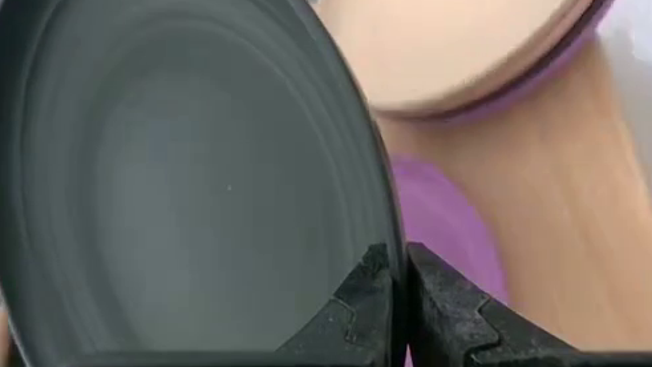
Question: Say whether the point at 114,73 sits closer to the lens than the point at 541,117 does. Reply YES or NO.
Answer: YES

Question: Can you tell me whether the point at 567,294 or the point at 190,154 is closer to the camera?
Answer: Going with the point at 190,154.

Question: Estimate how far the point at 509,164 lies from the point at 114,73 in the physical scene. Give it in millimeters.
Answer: Approximately 176 mm.

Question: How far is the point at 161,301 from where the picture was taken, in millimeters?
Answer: It's roughly 169 mm from the lens.

